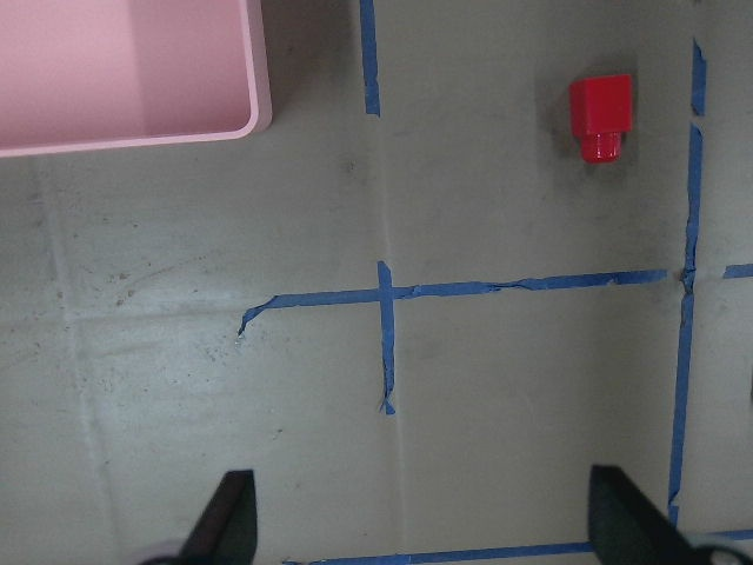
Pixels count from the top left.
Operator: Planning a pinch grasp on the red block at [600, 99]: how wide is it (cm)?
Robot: 4.0 centimetres
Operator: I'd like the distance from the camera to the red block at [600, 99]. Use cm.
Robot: 36.8 centimetres
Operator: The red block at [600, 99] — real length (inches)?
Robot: 2.2 inches
